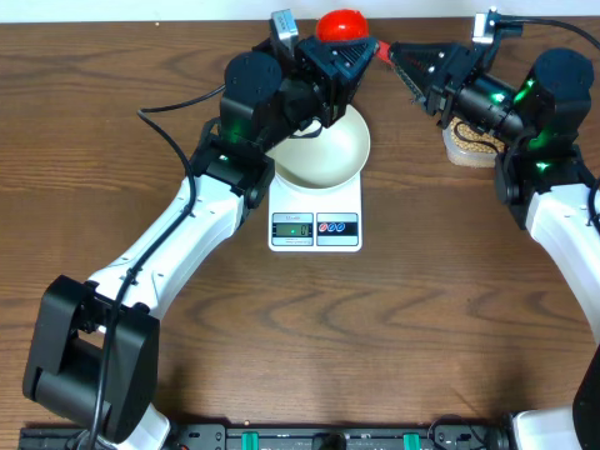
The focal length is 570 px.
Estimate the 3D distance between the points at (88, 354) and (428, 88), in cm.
44.8
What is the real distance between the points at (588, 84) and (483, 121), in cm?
11.8
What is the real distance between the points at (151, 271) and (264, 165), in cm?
19.8
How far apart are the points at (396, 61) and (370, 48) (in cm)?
3.5
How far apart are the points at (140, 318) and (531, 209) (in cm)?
39.6
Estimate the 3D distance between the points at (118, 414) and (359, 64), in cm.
44.7
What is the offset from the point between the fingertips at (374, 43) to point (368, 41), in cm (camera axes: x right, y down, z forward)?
-0.9, 0.1, -0.8
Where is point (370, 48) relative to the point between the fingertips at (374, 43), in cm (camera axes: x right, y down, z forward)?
-0.6, 1.0, -1.2
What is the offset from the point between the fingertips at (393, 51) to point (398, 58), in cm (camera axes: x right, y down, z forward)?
0.3, 1.2, -1.6
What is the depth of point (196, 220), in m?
0.530
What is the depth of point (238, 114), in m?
0.542
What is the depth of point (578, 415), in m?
0.489
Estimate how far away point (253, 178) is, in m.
0.585
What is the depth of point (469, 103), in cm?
63.6
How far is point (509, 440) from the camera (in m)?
0.693
